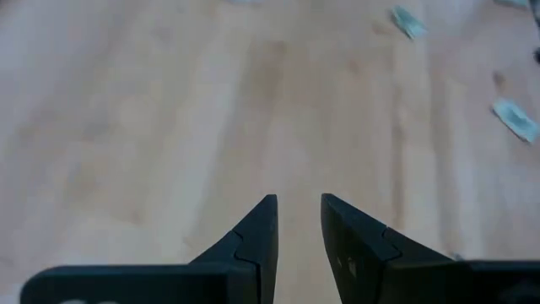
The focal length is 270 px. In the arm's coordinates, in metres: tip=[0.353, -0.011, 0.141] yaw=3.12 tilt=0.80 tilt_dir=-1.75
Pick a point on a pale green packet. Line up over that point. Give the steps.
Pale green packet: at (521, 125)
Where the gripper would land: (257, 247)
Offset right in the picture: about 0.328 m
Offset up in the picture: about 0.148 m
Picture right, in the arm's axes = (cos(yaw), sin(yaw)) = (cos(3.12), sin(3.12)) = (-1.000, 0.022)
Picture up, in the arm's axes = (-sin(yaw), cos(yaw)) = (-0.022, -1.000)
Move = offset right * picture right + offset up * picture up = 0.328 * (-1.000, 0.022) + 0.148 * (-0.022, -1.000) = (-0.331, -0.141) m
New position = tip + move = (0.353, -0.011) + (-0.331, -0.141) = (0.022, -0.152) m
Distance to move = sqrt((-0.331)^2 + (-0.141)^2) = 0.360 m
Lined up before moving (within 0.02 m)? 0.360 >= 0.02, so no
